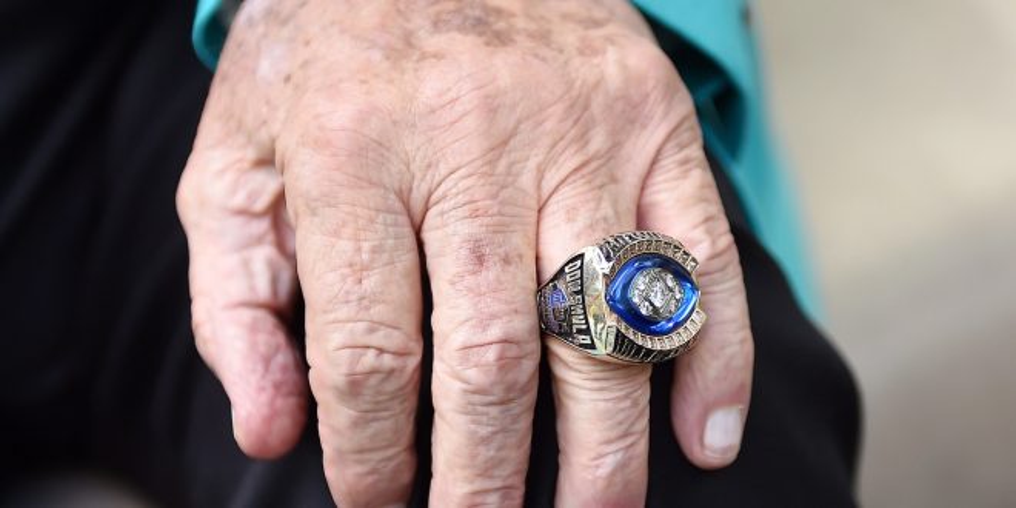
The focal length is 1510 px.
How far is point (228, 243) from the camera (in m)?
0.294
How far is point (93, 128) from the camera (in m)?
0.343
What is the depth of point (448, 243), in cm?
27.6
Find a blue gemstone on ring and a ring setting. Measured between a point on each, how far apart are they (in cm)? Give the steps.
Blue gemstone on ring: at (653, 294), depth ≈ 26.7 cm
Ring setting: at (625, 299), depth ≈ 26.5 cm
Offset across the image ≈ 0.5 cm
Depth offset = 26.7 - 26.5 = 0.2 cm
Straight-line distance = √(offset across the image² + depth offset²) = √(0.5² + 0.2²) = 0.5 cm
